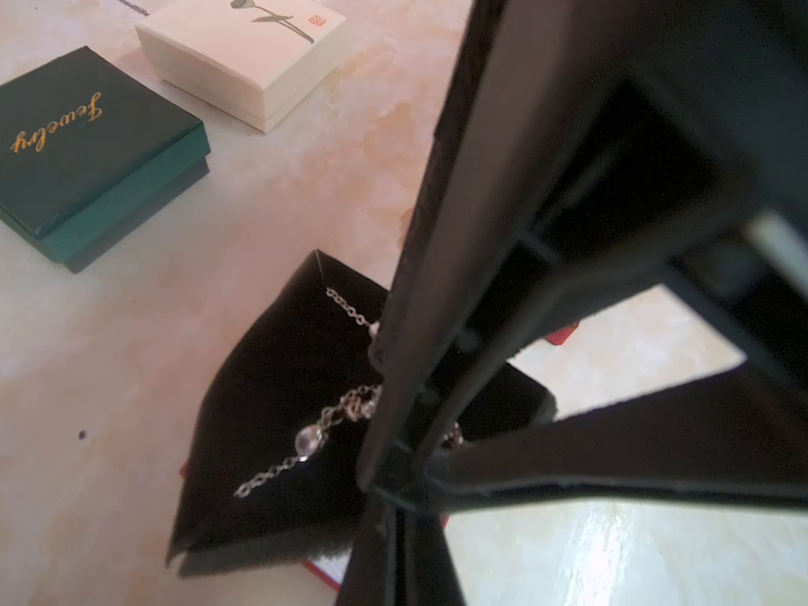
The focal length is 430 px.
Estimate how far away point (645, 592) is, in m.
0.165
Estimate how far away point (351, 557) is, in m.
0.071
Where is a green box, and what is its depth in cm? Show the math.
Location: (58, 155)
Edges: (17, 77), (133, 230)
Apparent size = sqrt((133 - 17)^2 + (230 - 77)^2) = 192 px
Actual size: about 8.9 cm
Distance = focal length * actual size / apparent size = 430 * 8.9 / 192 = 19.9 cm
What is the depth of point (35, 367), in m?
0.175
